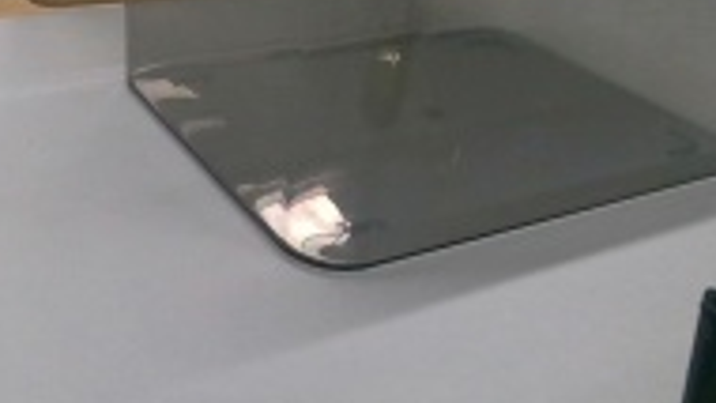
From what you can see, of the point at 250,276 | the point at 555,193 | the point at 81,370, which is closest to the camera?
the point at 81,370

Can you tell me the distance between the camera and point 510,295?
263 millimetres

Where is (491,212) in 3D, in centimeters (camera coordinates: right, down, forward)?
(4.3, 0.4, 28.1)

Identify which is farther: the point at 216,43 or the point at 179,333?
the point at 216,43

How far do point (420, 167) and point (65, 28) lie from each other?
23.0 cm

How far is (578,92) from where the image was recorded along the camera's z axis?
27.2cm

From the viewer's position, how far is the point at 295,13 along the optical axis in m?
0.222

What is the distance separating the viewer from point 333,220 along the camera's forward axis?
0.246 meters

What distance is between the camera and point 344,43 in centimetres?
21.5

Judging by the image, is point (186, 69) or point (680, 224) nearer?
point (186, 69)

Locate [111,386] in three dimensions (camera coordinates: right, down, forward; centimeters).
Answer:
(-6.2, 4.7, 19.8)

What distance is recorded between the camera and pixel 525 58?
24.9 centimetres

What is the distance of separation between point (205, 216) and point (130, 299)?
0.168 ft

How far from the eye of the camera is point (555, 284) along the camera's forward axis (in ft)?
0.894

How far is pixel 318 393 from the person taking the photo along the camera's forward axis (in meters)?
0.209

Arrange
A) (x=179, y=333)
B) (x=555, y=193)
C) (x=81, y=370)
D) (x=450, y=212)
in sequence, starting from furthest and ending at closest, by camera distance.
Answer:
(x=555, y=193) > (x=450, y=212) > (x=179, y=333) > (x=81, y=370)

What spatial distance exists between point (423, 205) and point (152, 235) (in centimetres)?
8.6

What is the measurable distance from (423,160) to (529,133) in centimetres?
4.0

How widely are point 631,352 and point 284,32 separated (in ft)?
0.442

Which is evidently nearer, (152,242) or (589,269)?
(152,242)

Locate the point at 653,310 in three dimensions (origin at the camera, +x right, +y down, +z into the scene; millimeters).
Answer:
(89, 34, 268)

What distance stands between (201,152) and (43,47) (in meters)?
0.134

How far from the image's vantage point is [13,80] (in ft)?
1.109
